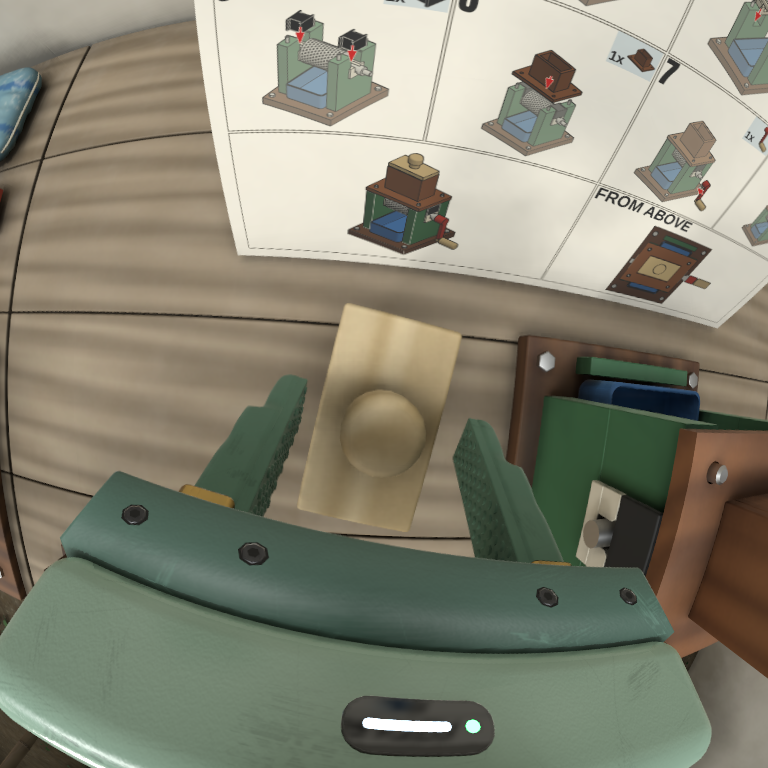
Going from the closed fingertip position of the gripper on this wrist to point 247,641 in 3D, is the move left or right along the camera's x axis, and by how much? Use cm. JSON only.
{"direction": "left", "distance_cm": 1.7}

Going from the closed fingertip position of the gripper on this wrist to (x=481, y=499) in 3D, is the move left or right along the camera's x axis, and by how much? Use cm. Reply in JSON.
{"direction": "right", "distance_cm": 3.0}

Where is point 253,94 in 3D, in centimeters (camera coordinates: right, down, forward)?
(-6.2, -13.7, 14.5)

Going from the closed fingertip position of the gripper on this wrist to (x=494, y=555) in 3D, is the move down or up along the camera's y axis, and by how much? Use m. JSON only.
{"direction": "down", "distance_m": 0.031}

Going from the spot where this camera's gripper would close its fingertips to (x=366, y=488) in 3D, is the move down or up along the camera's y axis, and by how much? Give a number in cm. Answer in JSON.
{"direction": "down", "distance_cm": 3.3}

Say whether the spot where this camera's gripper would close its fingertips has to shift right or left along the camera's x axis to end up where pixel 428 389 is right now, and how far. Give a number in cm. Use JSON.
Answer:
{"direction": "right", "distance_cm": 2.0}

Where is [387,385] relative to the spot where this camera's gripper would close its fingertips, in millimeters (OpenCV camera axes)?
(2, -13, 19)

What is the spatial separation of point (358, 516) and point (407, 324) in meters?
0.09

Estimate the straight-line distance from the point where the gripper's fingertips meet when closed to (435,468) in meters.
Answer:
0.13

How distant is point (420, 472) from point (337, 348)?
66mm

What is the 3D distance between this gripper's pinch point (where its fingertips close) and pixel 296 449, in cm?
12.9

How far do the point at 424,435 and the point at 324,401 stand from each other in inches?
1.95

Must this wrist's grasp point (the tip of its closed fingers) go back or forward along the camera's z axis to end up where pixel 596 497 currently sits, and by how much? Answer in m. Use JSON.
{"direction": "forward", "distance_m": 0.021}

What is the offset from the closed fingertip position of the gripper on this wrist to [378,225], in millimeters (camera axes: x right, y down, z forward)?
(-3, -109, 71)

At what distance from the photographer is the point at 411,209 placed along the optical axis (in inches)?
8.33

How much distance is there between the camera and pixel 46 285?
237 millimetres

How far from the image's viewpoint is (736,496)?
0.12m

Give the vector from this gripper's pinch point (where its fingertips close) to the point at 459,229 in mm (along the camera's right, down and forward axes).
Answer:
(46, -107, 71)

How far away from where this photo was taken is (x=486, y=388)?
0.27 m

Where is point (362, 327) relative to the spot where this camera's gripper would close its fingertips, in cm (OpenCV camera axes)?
(-0.9, -3.8, 1.6)
